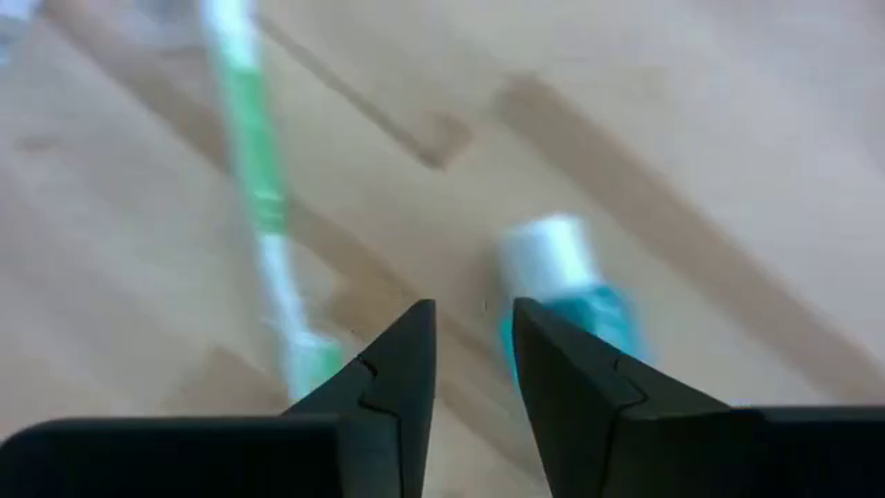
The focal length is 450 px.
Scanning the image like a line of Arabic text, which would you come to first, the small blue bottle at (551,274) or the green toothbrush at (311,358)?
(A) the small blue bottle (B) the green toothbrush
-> A
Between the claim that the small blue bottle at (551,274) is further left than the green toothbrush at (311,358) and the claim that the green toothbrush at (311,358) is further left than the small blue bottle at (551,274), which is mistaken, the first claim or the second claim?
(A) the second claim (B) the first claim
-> B
